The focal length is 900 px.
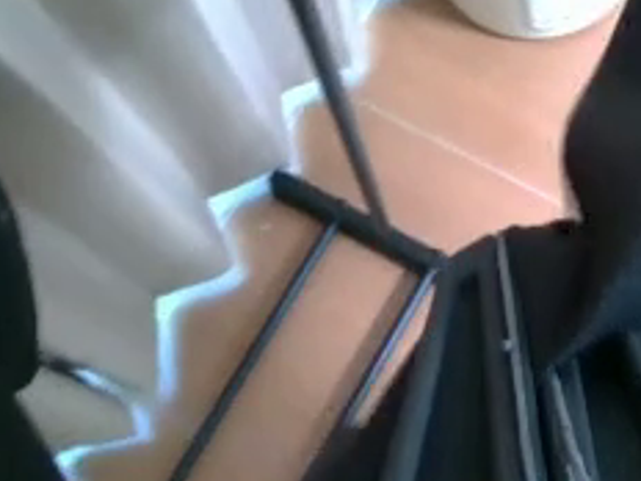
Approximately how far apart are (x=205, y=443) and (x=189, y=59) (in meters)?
0.544

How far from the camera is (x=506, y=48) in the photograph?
4.539 ft

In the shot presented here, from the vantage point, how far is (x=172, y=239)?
3.726 feet

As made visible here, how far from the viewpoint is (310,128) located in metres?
1.390

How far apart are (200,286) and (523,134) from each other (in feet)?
1.732

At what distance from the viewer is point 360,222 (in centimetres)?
131.1

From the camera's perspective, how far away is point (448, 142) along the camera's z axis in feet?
4.433

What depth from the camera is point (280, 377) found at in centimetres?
128.3

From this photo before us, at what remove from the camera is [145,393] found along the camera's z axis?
1289 millimetres

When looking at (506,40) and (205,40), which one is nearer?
(205,40)

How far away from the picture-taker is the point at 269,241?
1.356 m

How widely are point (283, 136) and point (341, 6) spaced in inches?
8.01

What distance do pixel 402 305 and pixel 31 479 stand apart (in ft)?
2.667

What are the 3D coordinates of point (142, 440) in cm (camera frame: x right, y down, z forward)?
(-24.4, 28.1, 129.0)

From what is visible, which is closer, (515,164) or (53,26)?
(53,26)

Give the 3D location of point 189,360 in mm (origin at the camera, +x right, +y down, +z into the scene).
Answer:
(-182, 173, 1318)

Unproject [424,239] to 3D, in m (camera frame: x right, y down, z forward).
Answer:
(0.154, -0.003, 1.305)

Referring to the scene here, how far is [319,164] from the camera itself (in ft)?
4.502

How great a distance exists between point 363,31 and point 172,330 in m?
0.539

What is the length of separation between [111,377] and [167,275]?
15.1cm
